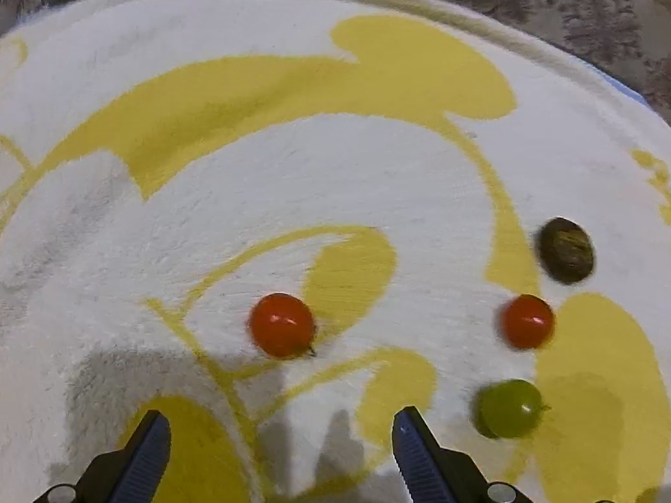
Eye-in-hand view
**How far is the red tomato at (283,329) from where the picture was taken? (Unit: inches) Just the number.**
6.3

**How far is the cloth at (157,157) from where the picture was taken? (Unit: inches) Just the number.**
7.8

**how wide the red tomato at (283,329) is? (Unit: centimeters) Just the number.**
2.9

